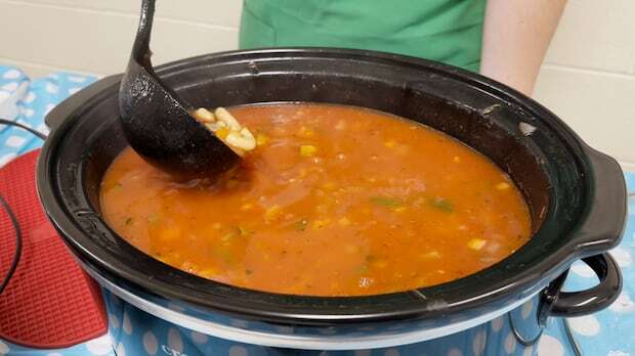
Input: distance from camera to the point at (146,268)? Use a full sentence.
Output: The distance between the lens and the point at (146,268) is 0.575 metres.
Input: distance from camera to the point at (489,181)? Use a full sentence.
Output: The distance between the lens and the point at (489,181) is 0.779 metres.
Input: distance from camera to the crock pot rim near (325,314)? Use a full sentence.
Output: The distance between the lens and the crock pot rim near (325,314) is 0.534 metres.
